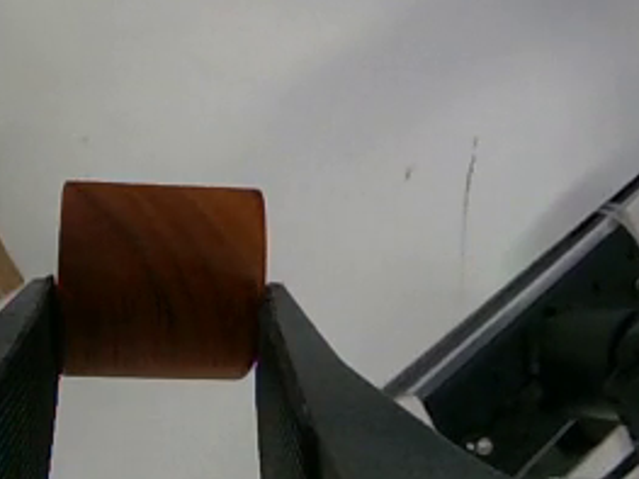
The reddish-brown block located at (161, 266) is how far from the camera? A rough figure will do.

Depth: 137 mm.

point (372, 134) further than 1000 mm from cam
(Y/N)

N

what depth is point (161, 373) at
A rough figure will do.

About 146 mm.

